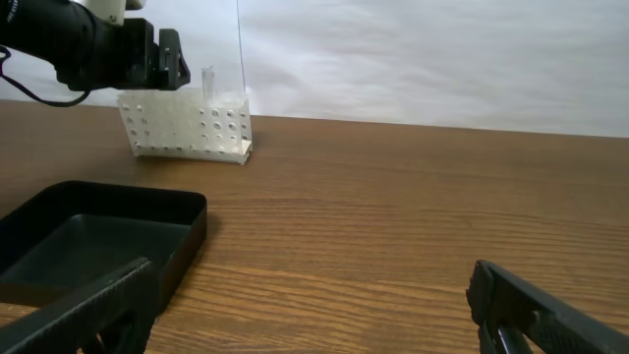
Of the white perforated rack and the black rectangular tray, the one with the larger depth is the white perforated rack.
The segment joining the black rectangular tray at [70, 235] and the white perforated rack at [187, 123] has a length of 19.7 cm.
